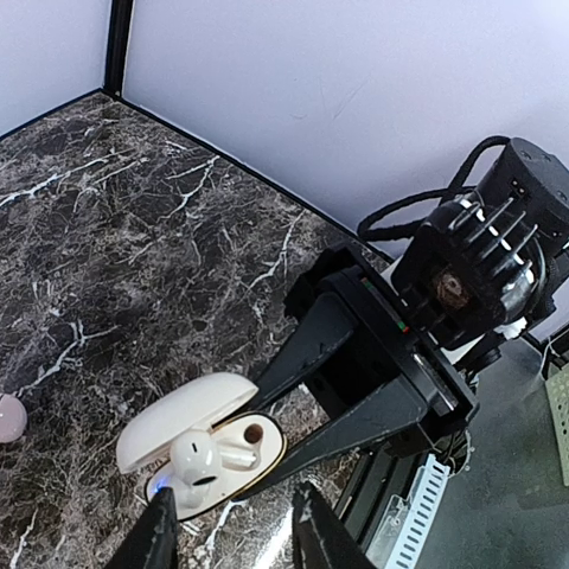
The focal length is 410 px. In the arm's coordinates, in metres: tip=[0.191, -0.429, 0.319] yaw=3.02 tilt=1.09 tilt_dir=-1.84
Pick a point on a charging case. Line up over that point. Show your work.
Charging case: pixel (204, 402)
Spot straight below the gripper: (208, 513)
Offset right in the image ~ -0.004 m
Offset up in the image ~ 0.034 m
Image right, in the arm's axes = (cos(yaw), sin(yaw)) = (cos(3.02), sin(3.02)) = (-0.993, 0.121)
Image up, in the arm's axes = (-sin(yaw), cos(yaw)) = (-0.121, -0.993)
Move = offset right * image right + offset up * image up = -0.004 * (-0.993, 0.121) + 0.034 * (-0.121, -0.993) = (0.000, -0.034) m
Target = tip + move = (0.191, -0.429) + (0.000, -0.034) = (0.191, -0.463) m
Length of the move = sqrt(0.000**2 + (-0.034)**2) = 0.034 m
Lined up before moving (within 0.02 m)? 0.034 >= 0.02, so no
